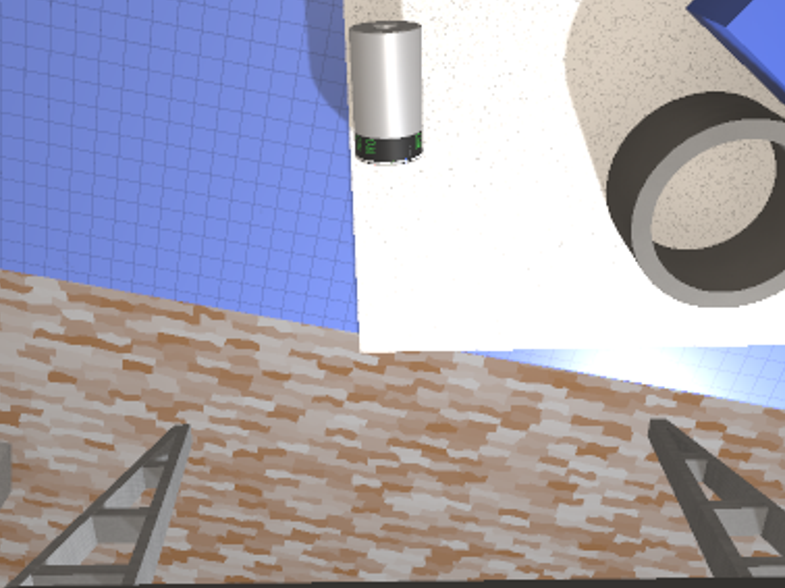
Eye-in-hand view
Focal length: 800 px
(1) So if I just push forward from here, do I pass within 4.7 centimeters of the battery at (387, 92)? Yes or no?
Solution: Yes.
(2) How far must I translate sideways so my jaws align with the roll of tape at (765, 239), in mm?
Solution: 188 millimeters right.
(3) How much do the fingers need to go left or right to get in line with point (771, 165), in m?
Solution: 0.193 meters right.
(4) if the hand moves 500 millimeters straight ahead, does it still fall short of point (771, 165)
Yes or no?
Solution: No.
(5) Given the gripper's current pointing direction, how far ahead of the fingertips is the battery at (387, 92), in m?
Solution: Approx. 0.213 meters.
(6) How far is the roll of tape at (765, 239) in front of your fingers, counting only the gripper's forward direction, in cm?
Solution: Approx. 22.2 centimeters.
